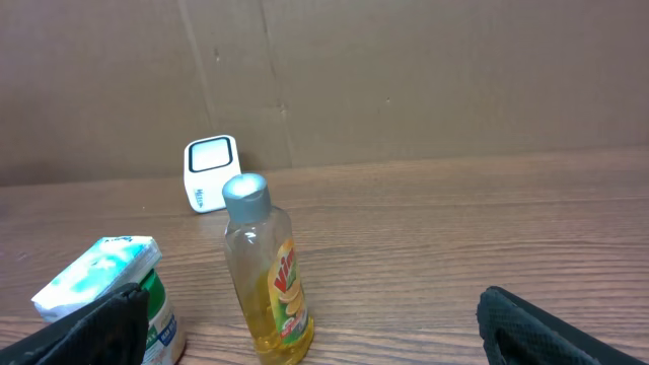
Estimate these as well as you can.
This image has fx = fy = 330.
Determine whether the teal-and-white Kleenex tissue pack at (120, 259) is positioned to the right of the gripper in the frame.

no

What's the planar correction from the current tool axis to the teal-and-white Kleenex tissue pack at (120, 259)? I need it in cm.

15.7 cm to the left, 8.8 cm down

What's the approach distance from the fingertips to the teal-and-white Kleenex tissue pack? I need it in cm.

13.2 cm

